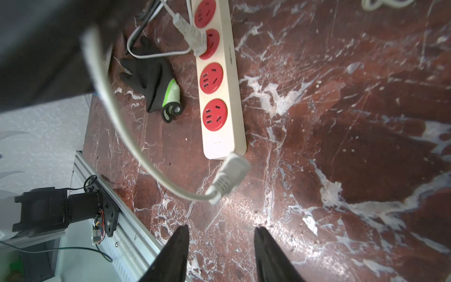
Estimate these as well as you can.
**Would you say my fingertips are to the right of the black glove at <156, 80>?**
yes

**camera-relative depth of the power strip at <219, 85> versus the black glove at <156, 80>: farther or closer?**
closer

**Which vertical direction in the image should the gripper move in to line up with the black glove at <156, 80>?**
up

